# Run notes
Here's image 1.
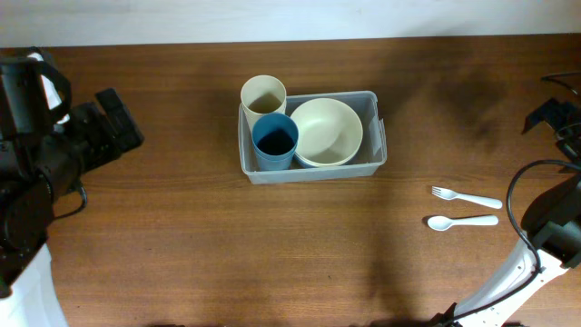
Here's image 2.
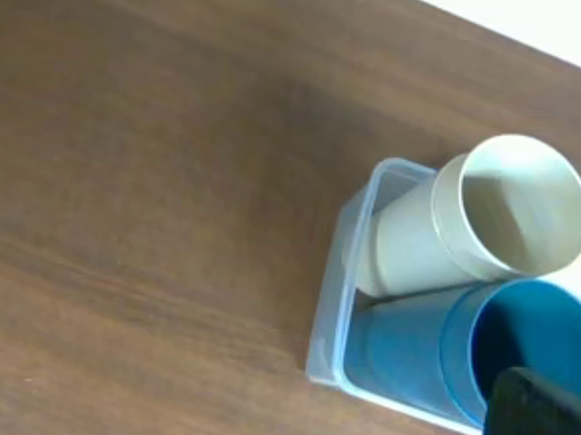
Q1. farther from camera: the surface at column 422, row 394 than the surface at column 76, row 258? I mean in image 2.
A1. No.

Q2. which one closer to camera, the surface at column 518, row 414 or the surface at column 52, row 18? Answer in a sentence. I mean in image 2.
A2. Of the two, the surface at column 518, row 414 and the surface at column 52, row 18, the one nearest the camera is the surface at column 518, row 414.

